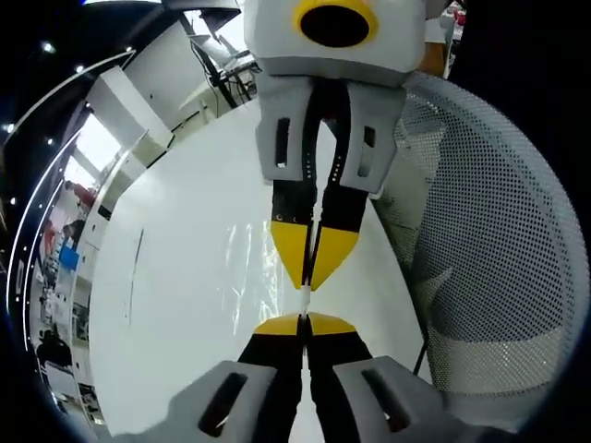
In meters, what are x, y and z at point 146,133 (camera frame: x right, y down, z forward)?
(-2.863, -1.645, 2.496)

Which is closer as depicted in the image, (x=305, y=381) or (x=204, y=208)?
(x=305, y=381)

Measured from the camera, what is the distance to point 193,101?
5.140ft

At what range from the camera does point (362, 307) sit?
0.194 m

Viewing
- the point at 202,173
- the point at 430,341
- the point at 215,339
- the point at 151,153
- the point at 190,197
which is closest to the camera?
the point at 430,341

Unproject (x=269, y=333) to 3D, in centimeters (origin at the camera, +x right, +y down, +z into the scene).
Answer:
(-1.6, 5.5, 8.4)

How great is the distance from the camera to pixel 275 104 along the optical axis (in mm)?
97

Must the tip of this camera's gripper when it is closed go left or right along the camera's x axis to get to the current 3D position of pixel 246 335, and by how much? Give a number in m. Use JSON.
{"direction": "left", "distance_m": 0.068}

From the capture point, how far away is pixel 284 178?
11.1cm

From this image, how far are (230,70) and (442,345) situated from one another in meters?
0.948

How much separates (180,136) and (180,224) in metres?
3.981

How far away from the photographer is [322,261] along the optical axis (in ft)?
0.396

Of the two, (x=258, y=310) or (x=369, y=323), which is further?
(x=258, y=310)

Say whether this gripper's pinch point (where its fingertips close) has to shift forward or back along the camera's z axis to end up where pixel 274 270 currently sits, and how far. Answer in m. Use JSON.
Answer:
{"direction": "forward", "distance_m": 0.129}

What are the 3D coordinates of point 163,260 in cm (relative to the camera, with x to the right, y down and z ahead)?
(-29.9, 8.5, 34.6)

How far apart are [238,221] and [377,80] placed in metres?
0.294

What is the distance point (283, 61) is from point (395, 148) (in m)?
0.075

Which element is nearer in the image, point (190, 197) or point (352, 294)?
point (352, 294)

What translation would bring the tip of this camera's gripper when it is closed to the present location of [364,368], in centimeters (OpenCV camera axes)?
(2.5, 0.1, -7.3)

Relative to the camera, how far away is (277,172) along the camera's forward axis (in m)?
0.111

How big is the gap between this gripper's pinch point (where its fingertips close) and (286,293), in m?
0.115

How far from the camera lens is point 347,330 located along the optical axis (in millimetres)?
84

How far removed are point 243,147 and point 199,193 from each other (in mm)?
155

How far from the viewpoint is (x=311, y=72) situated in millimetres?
81

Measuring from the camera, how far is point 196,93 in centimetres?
161.5

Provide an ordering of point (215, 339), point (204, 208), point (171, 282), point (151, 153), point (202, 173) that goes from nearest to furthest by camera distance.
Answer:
point (215, 339) → point (171, 282) → point (204, 208) → point (202, 173) → point (151, 153)

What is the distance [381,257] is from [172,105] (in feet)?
16.388
